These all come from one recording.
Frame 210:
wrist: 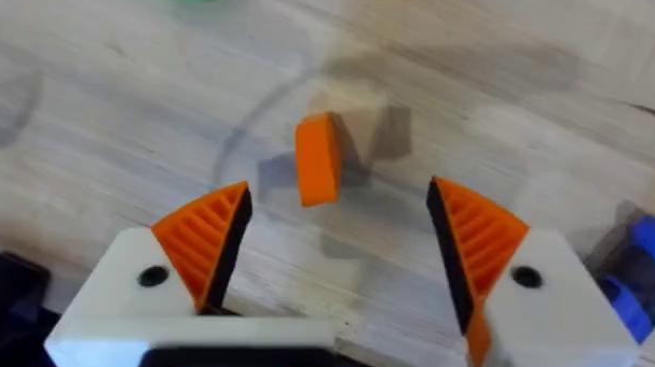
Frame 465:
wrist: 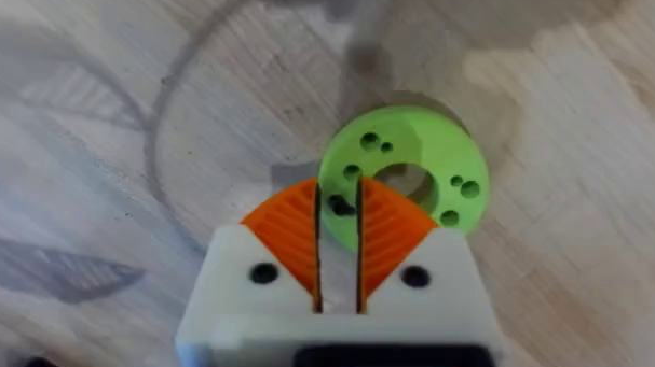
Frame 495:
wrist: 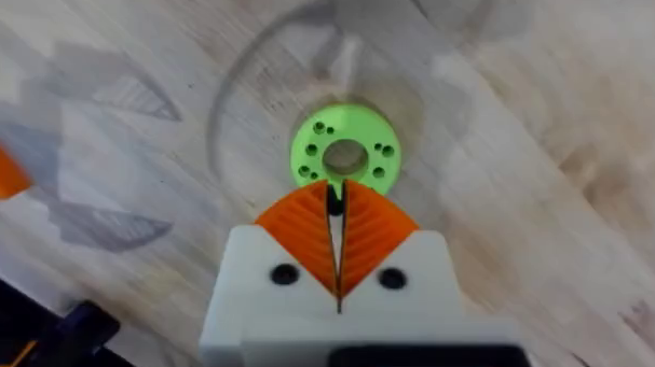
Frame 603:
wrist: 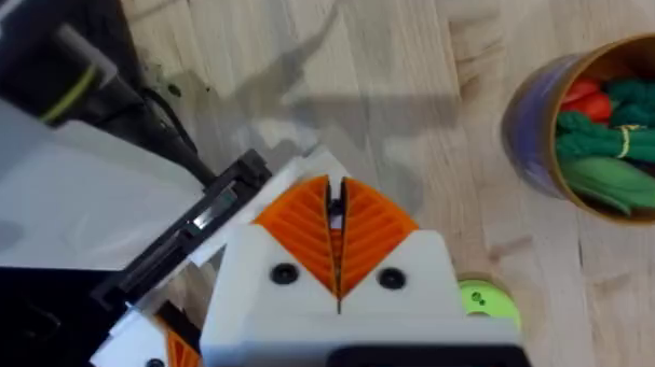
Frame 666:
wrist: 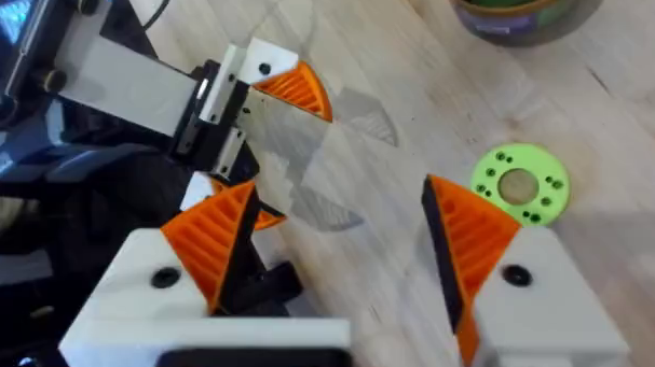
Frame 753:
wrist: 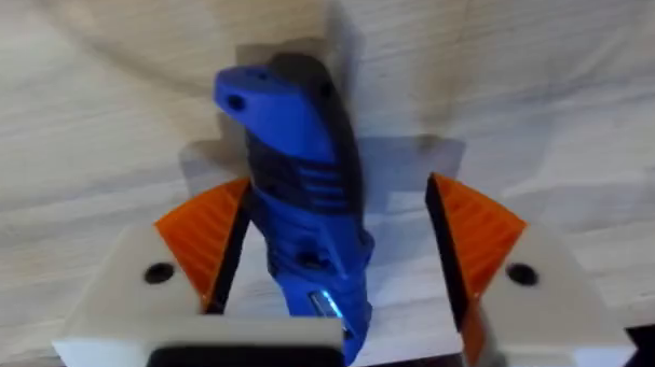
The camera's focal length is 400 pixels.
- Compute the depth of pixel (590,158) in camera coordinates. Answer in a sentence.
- Pixel (590,158) sits 9 inches from the camera.
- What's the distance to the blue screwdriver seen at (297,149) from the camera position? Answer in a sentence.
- The depth of the blue screwdriver seen at (297,149) is 6 inches.
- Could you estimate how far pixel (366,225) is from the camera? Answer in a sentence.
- The depth of pixel (366,225) is 9 inches.
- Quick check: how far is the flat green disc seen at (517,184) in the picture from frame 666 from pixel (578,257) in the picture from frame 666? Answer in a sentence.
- The 3D distance between the flat green disc seen at (517,184) in the picture from frame 666 and pixel (578,257) in the picture from frame 666 comes to 3 inches.
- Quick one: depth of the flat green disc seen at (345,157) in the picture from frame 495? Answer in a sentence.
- From where the picture was taken, the flat green disc seen at (345,157) in the picture from frame 495 is about 13 inches away.
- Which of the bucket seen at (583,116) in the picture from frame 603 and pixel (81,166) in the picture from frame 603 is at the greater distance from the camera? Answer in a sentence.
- Of the bucket seen at (583,116) in the picture from frame 603 and pixel (81,166) in the picture from frame 603, the more distant from the viewpoint is the bucket seen at (583,116) in the picture from frame 603.
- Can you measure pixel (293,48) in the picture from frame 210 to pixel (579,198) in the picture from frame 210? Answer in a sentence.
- Measured in 3D, the distance from pixel (293,48) in the picture from frame 210 to pixel (579,198) in the picture from frame 210 is 9 inches.
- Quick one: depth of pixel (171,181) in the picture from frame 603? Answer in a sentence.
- The distance between the lens and pixel (171,181) in the picture from frame 603 is 7 inches.
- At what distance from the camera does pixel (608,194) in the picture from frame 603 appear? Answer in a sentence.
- Pixel (608,194) in the picture from frame 603 sits 12 inches from the camera.
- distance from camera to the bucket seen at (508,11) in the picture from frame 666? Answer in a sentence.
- The camera is separated from the bucket seen at (508,11) in the picture from frame 666 by 13 inches.
